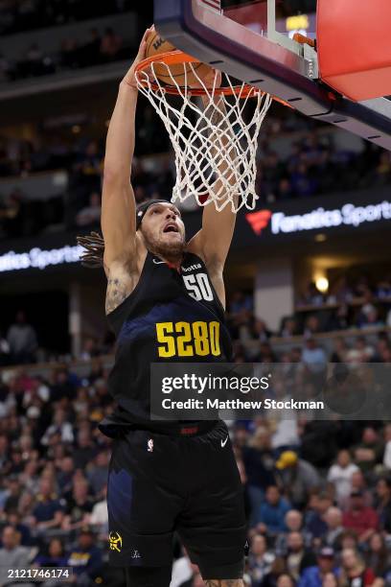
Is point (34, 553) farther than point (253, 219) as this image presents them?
No

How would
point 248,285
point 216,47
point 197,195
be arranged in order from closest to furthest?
point 216,47
point 197,195
point 248,285

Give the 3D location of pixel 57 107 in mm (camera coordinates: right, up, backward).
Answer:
(-2943, 3941, -23484)

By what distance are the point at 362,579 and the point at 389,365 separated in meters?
2.75

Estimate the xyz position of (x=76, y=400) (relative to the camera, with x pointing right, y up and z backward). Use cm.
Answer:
(-177, -159, -1644)

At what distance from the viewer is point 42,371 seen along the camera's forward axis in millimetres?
19641

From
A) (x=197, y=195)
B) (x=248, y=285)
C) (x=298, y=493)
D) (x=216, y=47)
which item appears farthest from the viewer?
(x=248, y=285)

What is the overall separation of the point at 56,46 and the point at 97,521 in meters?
14.1

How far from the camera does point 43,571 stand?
661 cm

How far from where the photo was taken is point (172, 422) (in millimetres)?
4797

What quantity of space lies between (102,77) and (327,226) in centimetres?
639

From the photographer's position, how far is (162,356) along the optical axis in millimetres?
4816

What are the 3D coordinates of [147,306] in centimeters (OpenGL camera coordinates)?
(-22, -6, -492)

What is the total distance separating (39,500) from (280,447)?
2933 mm

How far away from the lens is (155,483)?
4.77 meters

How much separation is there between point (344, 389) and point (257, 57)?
10.5ft

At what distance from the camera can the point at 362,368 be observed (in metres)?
7.30

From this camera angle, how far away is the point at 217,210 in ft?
17.4

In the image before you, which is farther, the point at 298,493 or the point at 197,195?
the point at 298,493

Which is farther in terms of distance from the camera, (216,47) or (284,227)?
(284,227)

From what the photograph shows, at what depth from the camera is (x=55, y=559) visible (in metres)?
10.7

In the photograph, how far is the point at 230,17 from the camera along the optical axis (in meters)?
4.51

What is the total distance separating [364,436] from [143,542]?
7.34 m
